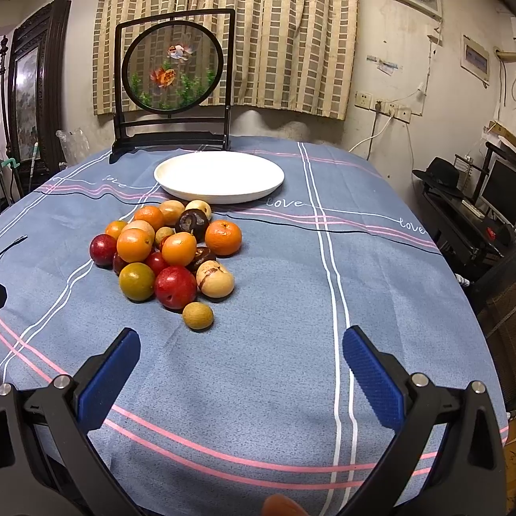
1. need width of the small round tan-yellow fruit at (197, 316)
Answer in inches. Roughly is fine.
1 in.
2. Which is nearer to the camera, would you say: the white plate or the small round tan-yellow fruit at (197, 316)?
The small round tan-yellow fruit.
